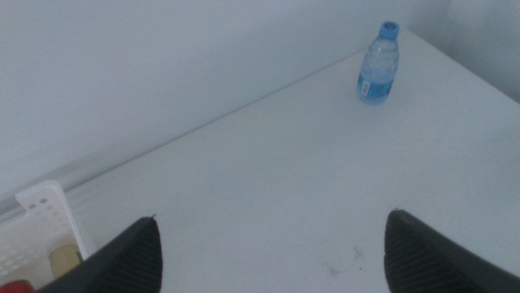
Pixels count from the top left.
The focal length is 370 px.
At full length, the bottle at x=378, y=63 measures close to 6 inches.
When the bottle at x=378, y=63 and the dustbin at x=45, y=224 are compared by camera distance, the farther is the bottle.
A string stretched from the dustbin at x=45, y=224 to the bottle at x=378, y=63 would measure 24 inches.
